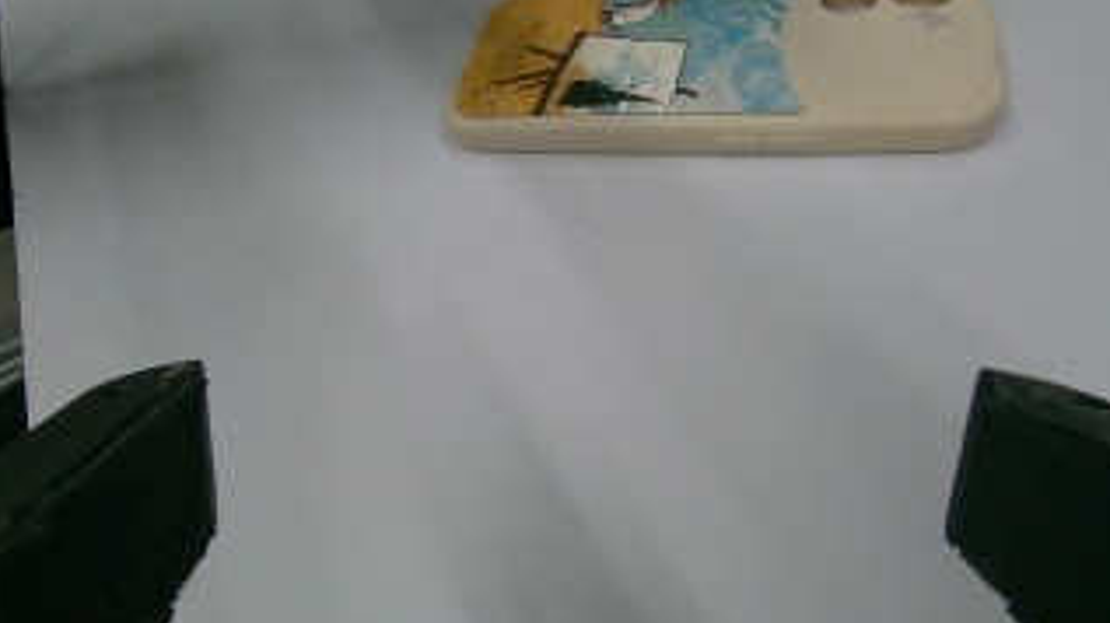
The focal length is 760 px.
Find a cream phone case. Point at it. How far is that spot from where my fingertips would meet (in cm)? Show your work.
Where the fingertips would meet: pixel (563, 373), depth ≈ 11.2 cm
Cream phone case: pixel (831, 61), depth ≈ 23.1 cm
Forward = object depth - fingertip depth = 23.1 - 11.2 = 11.9 cm
Right of the fingertips ≈ 9.1 cm
Down from the fingertips ≈ -8.8 cm
Distance = √(forward² + right² + down²) = √(11.9² + 9.1² + (-8.8)²) = 17.4 cm
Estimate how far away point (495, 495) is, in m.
0.184
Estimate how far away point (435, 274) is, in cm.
23.1
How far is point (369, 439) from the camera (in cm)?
20.1
